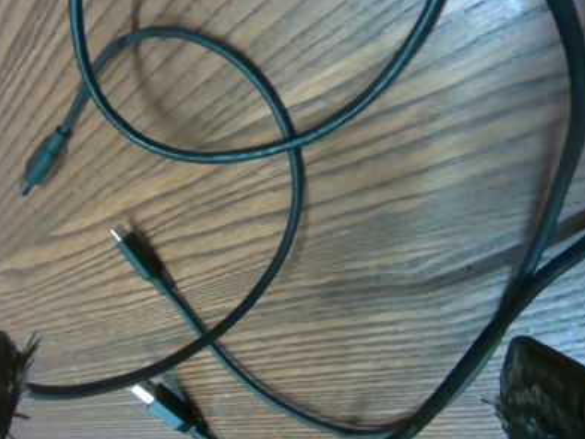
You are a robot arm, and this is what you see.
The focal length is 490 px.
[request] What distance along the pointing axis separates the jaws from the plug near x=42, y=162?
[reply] The forward offset of the plug near x=42, y=162 from the gripper's fingertips along the approach axis is 0.154m.
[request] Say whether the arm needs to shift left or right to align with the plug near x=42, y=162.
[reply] For alignment with the plug near x=42, y=162, the direction of travel is left.
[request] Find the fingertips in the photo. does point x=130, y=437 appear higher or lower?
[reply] In the photo, point x=130, y=437 appears lower than the fingertips.
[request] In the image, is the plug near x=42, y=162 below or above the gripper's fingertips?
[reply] The plug near x=42, y=162 appears above the gripper's fingertips in the image.
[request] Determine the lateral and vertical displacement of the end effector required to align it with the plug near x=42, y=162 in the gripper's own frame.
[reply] The alignment correction needed for the plug near x=42, y=162 in the tool frame is 0.116m left and 0.022m down.
